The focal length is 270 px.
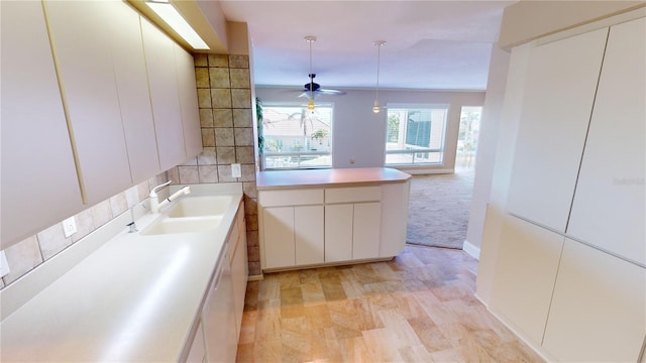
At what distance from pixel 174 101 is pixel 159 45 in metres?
0.31

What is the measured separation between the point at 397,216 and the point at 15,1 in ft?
9.27

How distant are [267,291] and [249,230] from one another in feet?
1.97

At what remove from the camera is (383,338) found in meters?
1.96

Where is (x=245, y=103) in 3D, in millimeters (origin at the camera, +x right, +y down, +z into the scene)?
(-653, -662, 2248)

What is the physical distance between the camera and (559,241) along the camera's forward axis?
1.65 metres

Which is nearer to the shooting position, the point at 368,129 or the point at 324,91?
the point at 324,91

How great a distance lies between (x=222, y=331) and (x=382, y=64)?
381cm

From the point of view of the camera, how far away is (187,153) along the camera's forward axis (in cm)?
182

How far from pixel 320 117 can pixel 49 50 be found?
6.45 m

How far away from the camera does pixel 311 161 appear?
729 centimetres

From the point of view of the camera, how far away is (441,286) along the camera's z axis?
8.45 feet

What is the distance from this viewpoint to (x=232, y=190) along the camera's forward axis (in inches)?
95.4

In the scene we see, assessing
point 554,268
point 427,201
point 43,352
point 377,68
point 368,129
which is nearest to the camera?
point 43,352

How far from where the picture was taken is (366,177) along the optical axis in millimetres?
2783

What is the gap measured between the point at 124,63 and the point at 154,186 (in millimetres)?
1249

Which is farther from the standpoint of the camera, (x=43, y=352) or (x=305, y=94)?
(x=305, y=94)

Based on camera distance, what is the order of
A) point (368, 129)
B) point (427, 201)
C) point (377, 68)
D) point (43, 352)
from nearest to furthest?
point (43, 352)
point (377, 68)
point (427, 201)
point (368, 129)

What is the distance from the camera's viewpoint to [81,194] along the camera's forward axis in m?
0.79

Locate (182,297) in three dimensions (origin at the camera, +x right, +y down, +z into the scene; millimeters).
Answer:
(-533, 441, 1006)

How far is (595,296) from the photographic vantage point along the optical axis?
4.85ft

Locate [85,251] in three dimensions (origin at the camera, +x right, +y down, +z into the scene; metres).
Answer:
(-1.13, 0.33, 1.27)

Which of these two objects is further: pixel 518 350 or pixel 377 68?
pixel 377 68
